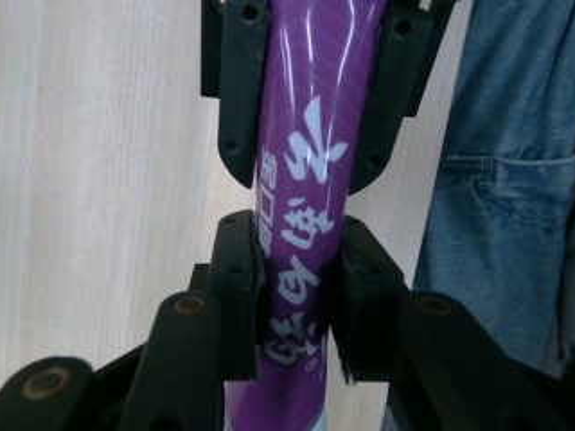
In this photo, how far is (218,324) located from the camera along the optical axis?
6.0 centimetres

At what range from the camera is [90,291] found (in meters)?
0.182

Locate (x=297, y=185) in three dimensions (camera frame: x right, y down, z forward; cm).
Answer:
(0.2, -0.5, 6.8)

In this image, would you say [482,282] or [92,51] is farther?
[482,282]

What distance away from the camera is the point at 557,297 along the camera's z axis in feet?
0.887

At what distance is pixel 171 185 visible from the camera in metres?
0.180

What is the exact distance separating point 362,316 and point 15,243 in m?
0.176

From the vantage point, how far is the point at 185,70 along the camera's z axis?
0.568 ft

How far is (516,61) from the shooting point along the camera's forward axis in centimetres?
24.8

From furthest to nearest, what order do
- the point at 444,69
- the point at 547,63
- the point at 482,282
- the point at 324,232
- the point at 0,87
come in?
the point at 482,282 → the point at 547,63 → the point at 444,69 → the point at 0,87 → the point at 324,232

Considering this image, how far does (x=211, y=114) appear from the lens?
177 millimetres

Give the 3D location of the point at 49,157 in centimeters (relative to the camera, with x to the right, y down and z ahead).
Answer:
(-10.9, -2.7, 17.0)

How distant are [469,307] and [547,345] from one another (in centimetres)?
6.2

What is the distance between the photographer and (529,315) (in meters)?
0.277

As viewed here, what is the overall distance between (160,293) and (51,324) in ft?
0.184

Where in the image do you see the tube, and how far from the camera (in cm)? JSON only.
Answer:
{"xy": [313, 135], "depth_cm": 6.5}

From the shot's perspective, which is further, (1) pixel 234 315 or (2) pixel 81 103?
(2) pixel 81 103

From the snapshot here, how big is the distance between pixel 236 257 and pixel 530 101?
24.2 cm
